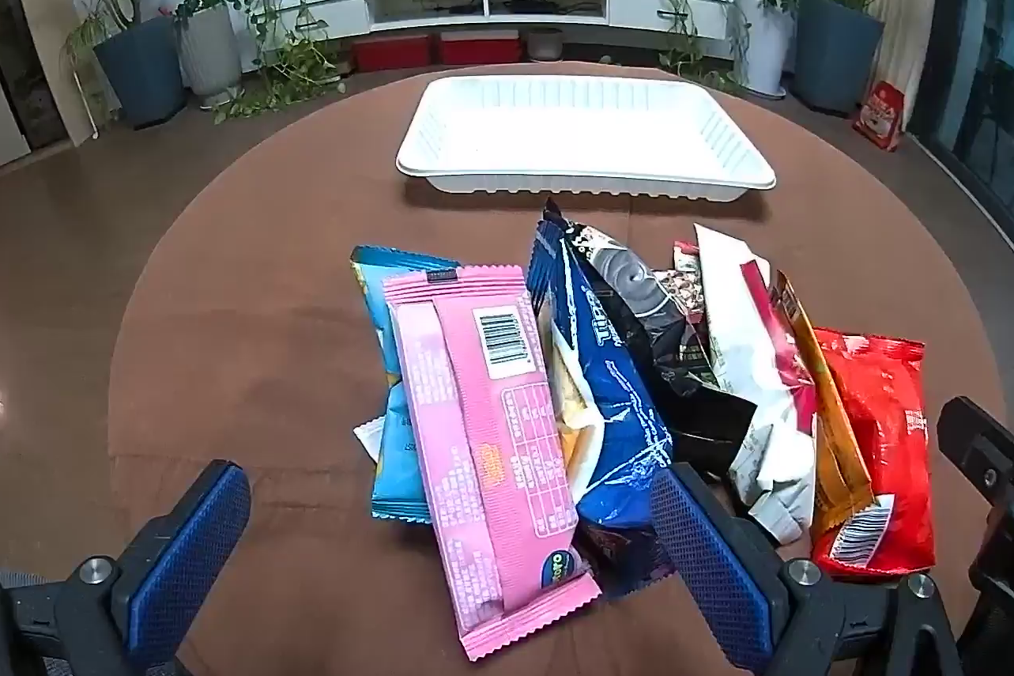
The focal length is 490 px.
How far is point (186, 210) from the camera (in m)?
0.37
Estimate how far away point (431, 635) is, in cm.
15.4
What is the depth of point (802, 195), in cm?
31.8
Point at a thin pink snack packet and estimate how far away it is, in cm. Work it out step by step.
Pixel: (484, 421)
Opposite edges: (421, 472), (559, 439)
Size in pixels = √((559 - 421)² + (472 - 439)²) = 142 px
Actual size ≈ 4.4 cm
Depth = focal length · actual size / size in pixels = 490 · 4.4 / 142 = 15.2 cm
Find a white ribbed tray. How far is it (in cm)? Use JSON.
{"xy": [488, 132], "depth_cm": 40.1}
